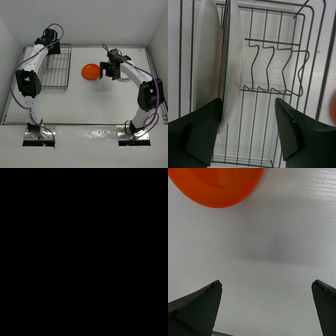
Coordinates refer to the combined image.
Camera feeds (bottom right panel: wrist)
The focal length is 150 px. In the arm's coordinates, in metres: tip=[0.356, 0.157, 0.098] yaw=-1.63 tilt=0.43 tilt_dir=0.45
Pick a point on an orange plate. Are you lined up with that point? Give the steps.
Orange plate: pixel (213, 185)
Spot straight below the gripper: (281, 244)
Error right in the picture ≈ -0.097 m
Error up in the picture ≈ 0.088 m
Picture right, in the arm's axes = (cos(yaw), sin(yaw)) = (cos(-1.63), sin(-1.63)) = (-0.059, -0.998)
Picture up, in the arm's axes = (-sin(yaw), cos(yaw)) = (0.998, -0.059)
Move = error right × picture right + error up × picture up = -0.097 × (-0.059, -0.998) + 0.088 × (0.998, -0.059) = (0.094, 0.092) m
New position = tip + move = (0.356, 0.157) + (0.094, 0.092) = (0.450, 0.249) m
Distance to move = √(0.094² + 0.092²) = 0.132 m
Lined up (within 0.02 m)? 0.132 ≥ 0.02, so no
